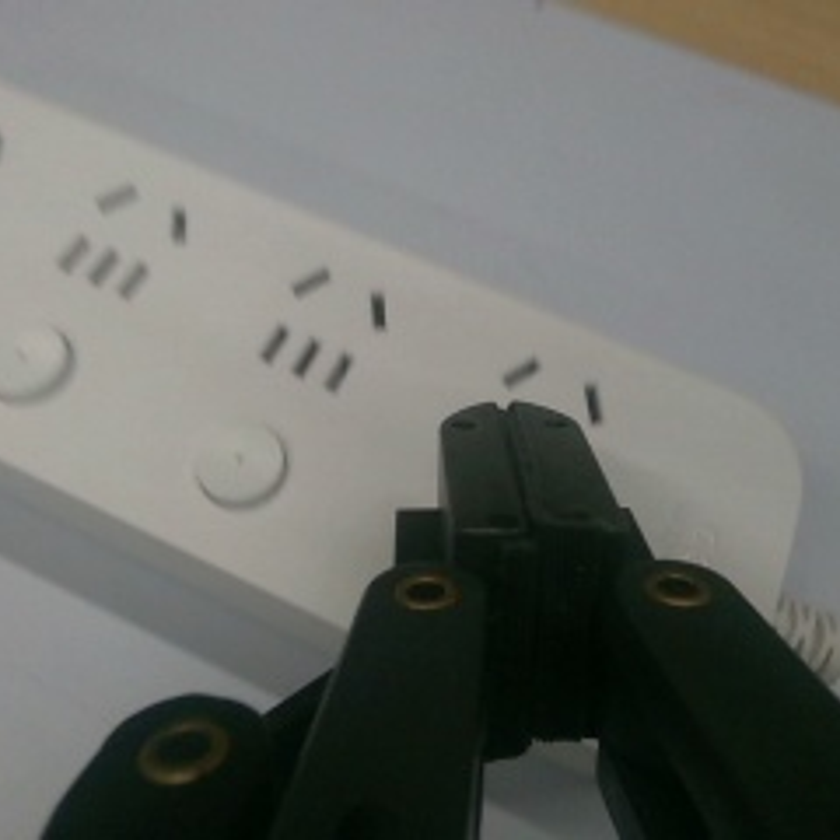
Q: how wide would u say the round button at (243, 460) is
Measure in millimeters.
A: Close to 14 mm.
